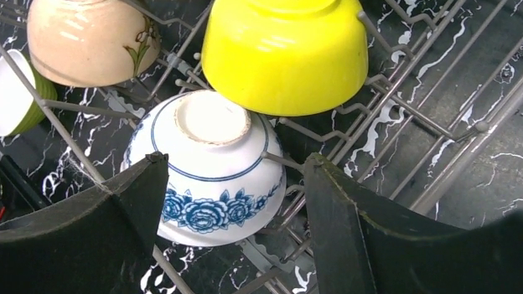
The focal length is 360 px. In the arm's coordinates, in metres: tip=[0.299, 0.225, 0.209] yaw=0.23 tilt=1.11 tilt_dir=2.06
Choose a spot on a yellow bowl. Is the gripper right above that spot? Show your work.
Yellow bowl: at (284, 47)
Going straight down, the gripper lands at: (341, 169)
Gap right in the image ≈ 0.006 m (as if seen from straight overhead; perspective puts the point's pixel left of the landing spot)
Gap up in the image ≈ 0.062 m
Image right, in the arm's axes = (cos(yaw), sin(yaw)) = (cos(0.23), sin(0.23)) = (0.974, 0.228)
Image up, in the arm's axes = (-sin(yaw), cos(yaw)) = (-0.228, 0.974)
Move = gap right · image right + gap up · image up = 0.006 · (0.974, 0.228) + 0.062 · (-0.228, 0.974) = (-0.008, 0.062) m
Target = tip + move = (0.299, 0.225) + (-0.008, 0.062) = (0.291, 0.287) m
Length of the move = √((-0.008)² + 0.062²) = 0.063 m
Lined up (within 0.02 m)? 0.063 ≥ 0.02, so no
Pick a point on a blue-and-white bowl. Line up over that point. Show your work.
Blue-and-white bowl: at (215, 136)
Going straight down, the gripper lands at: (341, 169)
Gap right in the image ≈ -0.043 m
Gap up in the image ≈ 0.017 m
Image right, in the arm's axes = (cos(yaw), sin(yaw)) = (cos(0.23), sin(0.23)) = (0.974, 0.228)
Image up, in the arm's axes = (-sin(yaw), cos(yaw)) = (-0.228, 0.974)
Move = gap right · image right + gap up · image up = -0.043 · (0.974, 0.228) + 0.017 · (-0.228, 0.974) = (-0.046, 0.007) m
Target = tip + move = (0.299, 0.225) + (-0.046, 0.007) = (0.253, 0.232) m
Length of the move = √((-0.046)² + 0.007²) = 0.047 m
Lined up before moving (within 0.02 m)? 0.047 ≥ 0.02, so no
